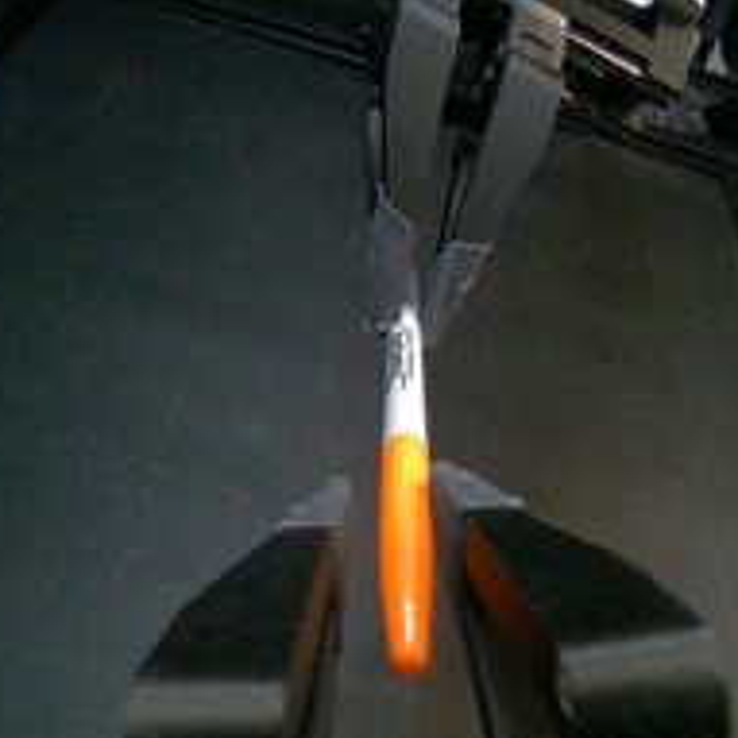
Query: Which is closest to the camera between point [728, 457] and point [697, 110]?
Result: point [728, 457]
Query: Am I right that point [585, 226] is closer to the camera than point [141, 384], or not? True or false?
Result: false
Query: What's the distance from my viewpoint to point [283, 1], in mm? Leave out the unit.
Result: 694
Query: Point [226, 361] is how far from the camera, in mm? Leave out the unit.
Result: 407
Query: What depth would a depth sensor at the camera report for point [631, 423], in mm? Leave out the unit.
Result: 440
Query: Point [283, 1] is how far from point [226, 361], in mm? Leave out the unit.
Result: 420
